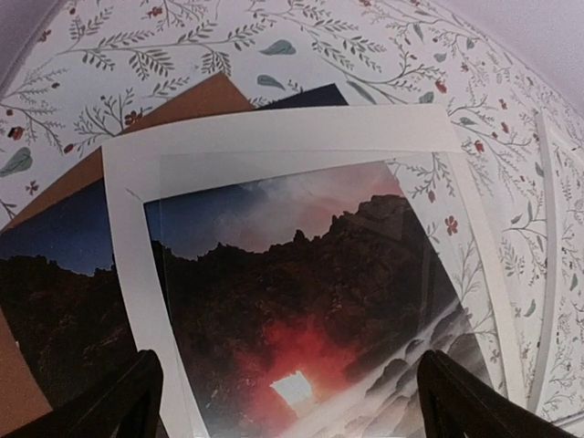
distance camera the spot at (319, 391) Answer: 18.1cm.
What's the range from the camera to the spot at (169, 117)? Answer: 19.8cm.
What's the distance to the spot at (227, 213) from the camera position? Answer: 19.3cm.
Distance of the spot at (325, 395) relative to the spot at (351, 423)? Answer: 3.3cm.
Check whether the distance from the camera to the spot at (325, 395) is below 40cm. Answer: Yep.
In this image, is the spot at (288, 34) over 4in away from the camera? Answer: Yep.
